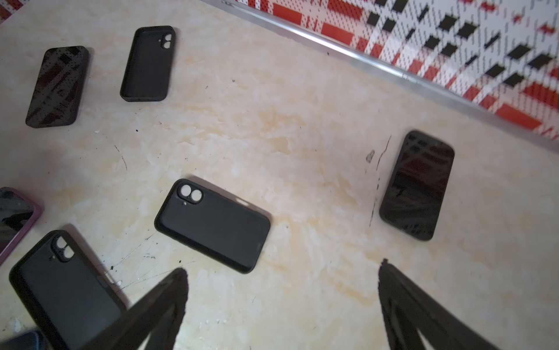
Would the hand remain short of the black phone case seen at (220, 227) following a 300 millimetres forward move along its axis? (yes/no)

no

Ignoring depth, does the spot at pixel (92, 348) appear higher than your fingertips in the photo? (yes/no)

no

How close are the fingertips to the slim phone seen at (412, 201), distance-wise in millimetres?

262

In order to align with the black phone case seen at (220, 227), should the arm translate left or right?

left

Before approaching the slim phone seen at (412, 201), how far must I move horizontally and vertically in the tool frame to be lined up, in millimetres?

187 to the right and 75 down

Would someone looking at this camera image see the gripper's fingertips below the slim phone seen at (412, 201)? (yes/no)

yes

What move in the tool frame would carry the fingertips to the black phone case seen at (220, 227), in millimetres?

85 to the left, 102 down and 149 forward

